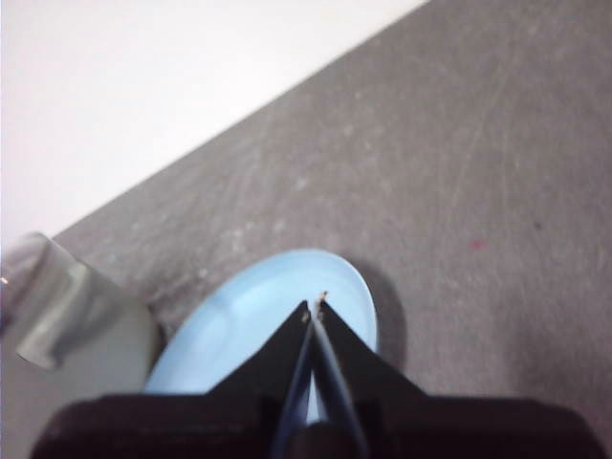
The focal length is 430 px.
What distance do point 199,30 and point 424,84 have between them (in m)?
0.418

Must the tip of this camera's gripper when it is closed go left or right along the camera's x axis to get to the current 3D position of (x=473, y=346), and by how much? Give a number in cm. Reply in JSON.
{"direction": "right", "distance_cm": 8.8}

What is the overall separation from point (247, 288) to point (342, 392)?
0.971 feet

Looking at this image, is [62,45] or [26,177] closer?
[62,45]

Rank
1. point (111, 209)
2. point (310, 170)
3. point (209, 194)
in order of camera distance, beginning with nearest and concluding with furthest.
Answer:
point (310, 170) → point (209, 194) → point (111, 209)

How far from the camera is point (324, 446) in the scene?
72 millimetres

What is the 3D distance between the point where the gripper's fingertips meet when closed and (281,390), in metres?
0.054

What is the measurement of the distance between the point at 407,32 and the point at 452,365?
0.534 metres

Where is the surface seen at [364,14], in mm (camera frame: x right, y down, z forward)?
(81, -338, 686)

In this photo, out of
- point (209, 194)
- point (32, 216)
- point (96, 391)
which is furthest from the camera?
point (32, 216)

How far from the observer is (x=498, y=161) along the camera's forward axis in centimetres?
32.5

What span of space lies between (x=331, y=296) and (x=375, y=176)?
141 millimetres

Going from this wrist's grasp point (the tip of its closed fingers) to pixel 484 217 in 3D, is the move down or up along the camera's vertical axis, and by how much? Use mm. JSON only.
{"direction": "up", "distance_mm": 33}

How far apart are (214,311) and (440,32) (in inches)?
17.59

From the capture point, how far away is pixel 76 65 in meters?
0.755

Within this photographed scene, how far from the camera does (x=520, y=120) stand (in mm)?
343

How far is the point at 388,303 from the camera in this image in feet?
0.957

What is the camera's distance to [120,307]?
1.143 feet

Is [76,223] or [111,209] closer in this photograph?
[111,209]

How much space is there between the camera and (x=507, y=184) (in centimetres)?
30.5

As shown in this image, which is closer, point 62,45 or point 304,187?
point 304,187

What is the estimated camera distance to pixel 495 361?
22.4cm

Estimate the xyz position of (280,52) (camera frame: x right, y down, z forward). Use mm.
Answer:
(-56, -297, 728)

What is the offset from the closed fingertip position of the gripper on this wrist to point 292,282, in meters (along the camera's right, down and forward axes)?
(-0.018, 0.019, 0.219)

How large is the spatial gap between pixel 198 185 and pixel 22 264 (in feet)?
1.009

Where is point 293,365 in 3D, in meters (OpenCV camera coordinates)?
(-0.004, 0.029, 0.089)

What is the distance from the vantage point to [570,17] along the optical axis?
40.5 cm
